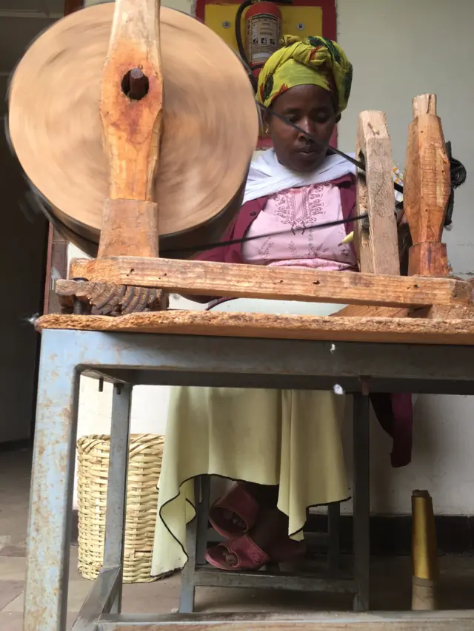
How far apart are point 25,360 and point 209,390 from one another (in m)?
3.85

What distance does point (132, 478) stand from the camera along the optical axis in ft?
4.83

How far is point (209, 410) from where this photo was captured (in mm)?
1191

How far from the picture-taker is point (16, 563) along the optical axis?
1517mm

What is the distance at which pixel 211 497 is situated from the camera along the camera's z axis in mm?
1689

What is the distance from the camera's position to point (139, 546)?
4.77 feet

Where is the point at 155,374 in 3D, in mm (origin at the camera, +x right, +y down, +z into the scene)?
(-148, 107, 970)

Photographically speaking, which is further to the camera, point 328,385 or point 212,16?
point 212,16

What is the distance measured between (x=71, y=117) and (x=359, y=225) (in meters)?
0.49

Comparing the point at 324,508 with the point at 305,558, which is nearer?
the point at 305,558

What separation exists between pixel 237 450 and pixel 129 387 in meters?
0.29

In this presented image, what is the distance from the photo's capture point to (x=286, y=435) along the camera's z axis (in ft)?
3.84

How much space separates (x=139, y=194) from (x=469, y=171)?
5.42 feet

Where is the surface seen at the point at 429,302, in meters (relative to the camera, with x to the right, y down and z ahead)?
(0.24, -0.02, 0.67)

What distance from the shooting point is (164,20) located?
0.82 meters

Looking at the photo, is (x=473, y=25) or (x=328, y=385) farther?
(x=473, y=25)

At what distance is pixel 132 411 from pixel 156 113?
129 centimetres

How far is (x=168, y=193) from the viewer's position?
0.76 meters

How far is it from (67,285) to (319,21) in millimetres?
1813

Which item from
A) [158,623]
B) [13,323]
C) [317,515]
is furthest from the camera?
[13,323]

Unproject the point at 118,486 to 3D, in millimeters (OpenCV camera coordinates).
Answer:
(-227, 326, 1023)

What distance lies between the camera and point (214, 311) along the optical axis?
51cm

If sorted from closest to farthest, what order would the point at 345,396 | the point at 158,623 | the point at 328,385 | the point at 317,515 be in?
1. the point at 158,623
2. the point at 328,385
3. the point at 345,396
4. the point at 317,515
